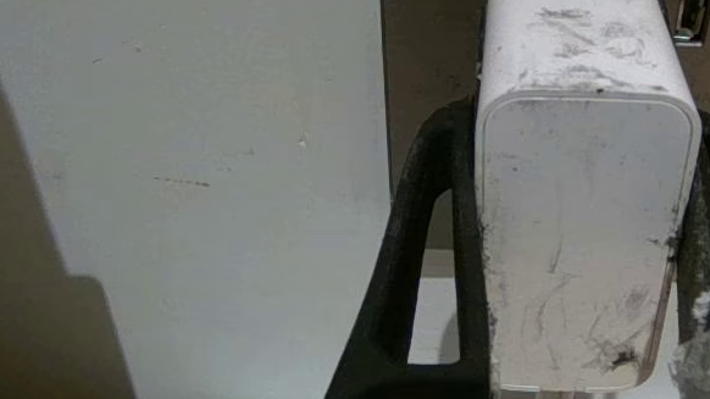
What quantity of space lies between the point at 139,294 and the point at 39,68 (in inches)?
2.57

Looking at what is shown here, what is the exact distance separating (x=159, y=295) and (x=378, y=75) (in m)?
0.090

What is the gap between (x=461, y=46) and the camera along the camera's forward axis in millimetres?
159

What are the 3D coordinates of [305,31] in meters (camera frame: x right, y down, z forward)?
(-0.010, -0.037, 0.176)

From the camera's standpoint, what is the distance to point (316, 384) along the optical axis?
23.8 centimetres

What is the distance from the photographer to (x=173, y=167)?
0.662 feet

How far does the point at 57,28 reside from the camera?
18.6 centimetres

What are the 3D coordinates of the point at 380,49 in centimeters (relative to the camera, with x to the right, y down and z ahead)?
(0.6, -3.3, 17.5)

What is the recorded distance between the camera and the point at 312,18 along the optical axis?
0.571ft

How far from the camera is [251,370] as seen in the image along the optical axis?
9.29 inches

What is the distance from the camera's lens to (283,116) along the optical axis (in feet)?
0.621

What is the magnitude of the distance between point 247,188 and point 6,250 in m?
0.066

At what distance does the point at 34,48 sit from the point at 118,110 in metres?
0.021

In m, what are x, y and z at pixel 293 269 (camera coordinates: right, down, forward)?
(-0.015, 0.018, 0.215)

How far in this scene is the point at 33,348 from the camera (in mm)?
239

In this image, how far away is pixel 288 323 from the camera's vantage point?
22.5 cm
